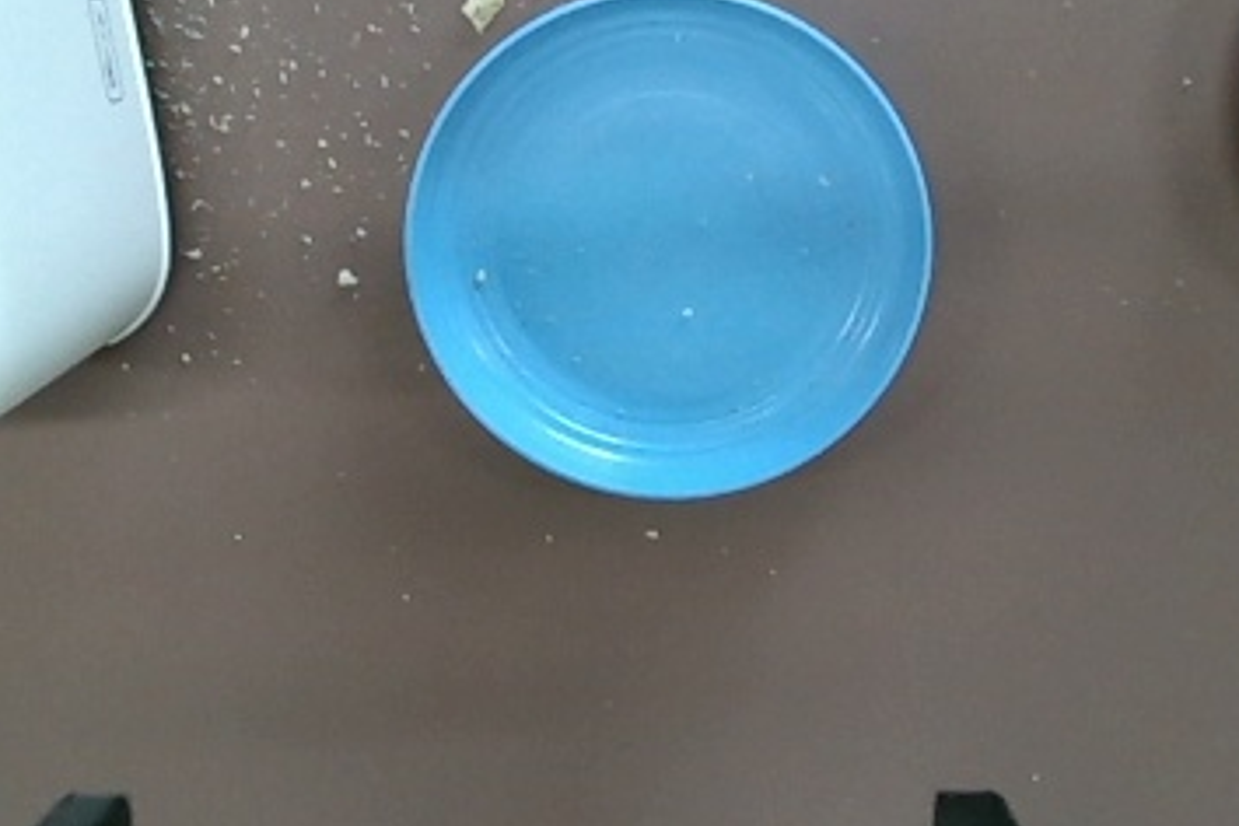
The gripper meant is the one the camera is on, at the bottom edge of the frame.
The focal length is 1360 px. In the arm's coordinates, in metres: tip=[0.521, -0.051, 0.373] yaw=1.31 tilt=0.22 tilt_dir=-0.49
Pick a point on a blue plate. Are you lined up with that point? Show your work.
Blue plate: at (670, 208)
Spot straight below the gripper: (644, 180)
Gap right in the picture ≈ 0.010 m
Gap up in the picture ≈ -0.012 m
Picture right, in the arm's axes = (cos(yaw), sin(yaw)) = (cos(1.31), sin(1.31)) = (0.258, 0.966)
Picture up, in the arm's axes = (-sin(yaw), cos(yaw)) = (-0.966, 0.258)
Move = gap right · picture right + gap up · picture up = 0.010 · (0.258, 0.966) + (-0.012) · (-0.966, 0.258) = (0.014, 0.007) m
New position = tip + move = (0.521, -0.051) + (0.014, 0.007) = (0.535, -0.044) m
Length of the move = √(0.014² + 0.007²) = 0.016 m
Lined up (within 0.02 m)? 0.016 < 0.02, so yes
